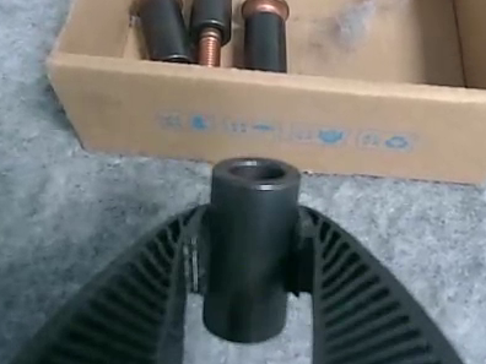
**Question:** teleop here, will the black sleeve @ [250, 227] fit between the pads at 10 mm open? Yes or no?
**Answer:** no

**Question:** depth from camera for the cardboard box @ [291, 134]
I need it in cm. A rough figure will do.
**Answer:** 19 cm

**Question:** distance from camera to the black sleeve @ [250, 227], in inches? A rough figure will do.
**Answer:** 4 in

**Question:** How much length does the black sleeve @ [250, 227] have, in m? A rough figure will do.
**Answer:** 0.04 m

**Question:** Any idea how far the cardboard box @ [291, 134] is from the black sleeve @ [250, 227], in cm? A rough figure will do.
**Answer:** 8 cm

